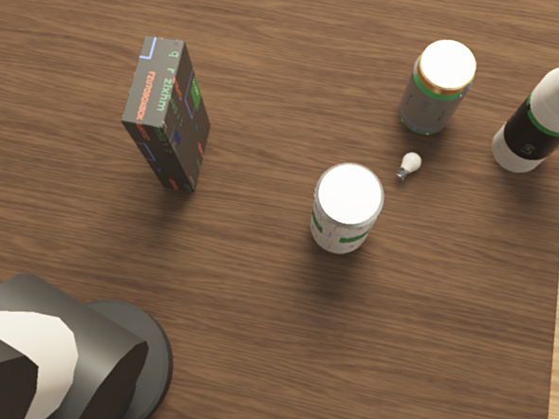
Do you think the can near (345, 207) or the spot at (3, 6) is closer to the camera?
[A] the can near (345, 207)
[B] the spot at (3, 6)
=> A
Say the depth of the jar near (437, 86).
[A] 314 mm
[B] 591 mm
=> B
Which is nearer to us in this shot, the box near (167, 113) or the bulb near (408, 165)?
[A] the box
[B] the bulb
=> A
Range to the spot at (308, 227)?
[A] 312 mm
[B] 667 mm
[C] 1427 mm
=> B
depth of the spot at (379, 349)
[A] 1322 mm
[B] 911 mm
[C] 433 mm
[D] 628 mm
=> D
